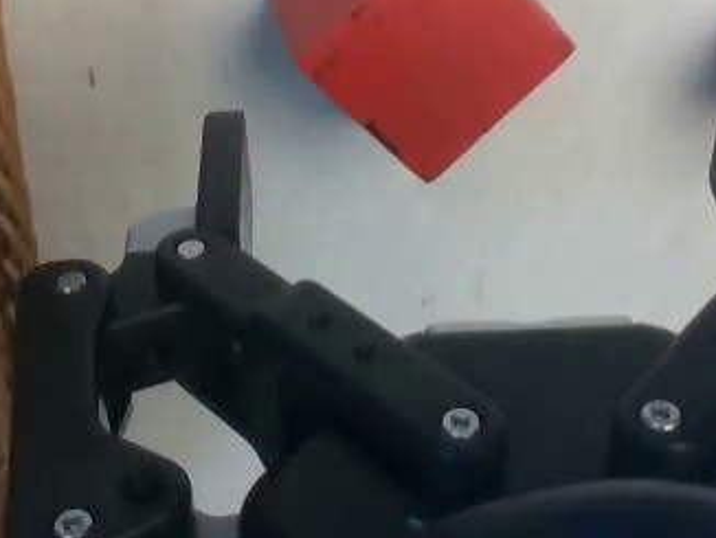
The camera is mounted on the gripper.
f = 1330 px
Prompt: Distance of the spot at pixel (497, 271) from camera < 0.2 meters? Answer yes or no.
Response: no

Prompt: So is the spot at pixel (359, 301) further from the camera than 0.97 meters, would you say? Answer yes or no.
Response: no

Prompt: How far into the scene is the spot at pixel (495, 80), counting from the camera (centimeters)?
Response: 32

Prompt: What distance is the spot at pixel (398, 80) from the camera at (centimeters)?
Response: 32

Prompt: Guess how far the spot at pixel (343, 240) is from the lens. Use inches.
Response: 16

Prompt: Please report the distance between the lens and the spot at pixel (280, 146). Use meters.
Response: 0.37

